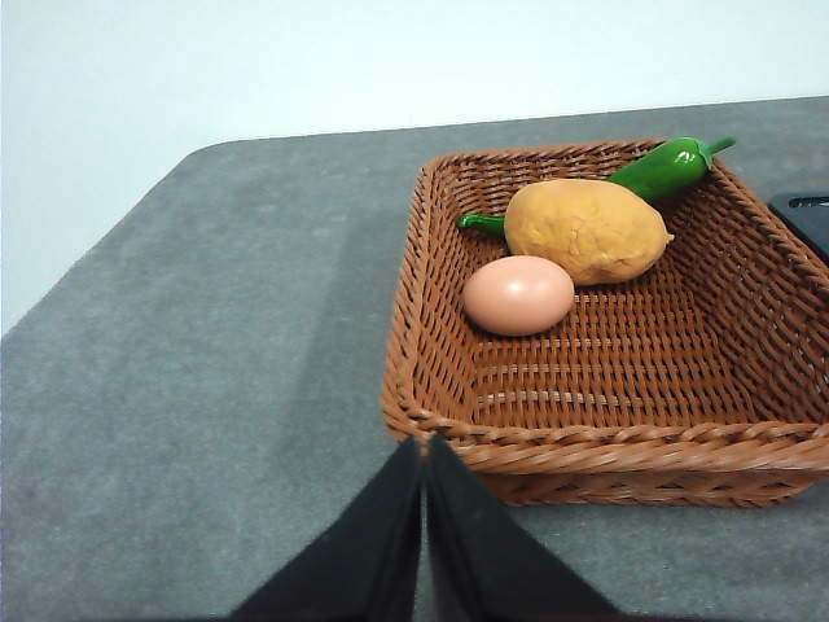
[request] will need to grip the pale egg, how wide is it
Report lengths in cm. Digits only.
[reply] 5.9
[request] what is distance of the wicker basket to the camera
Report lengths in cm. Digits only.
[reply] 19.0
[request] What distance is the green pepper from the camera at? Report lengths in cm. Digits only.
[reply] 36.4
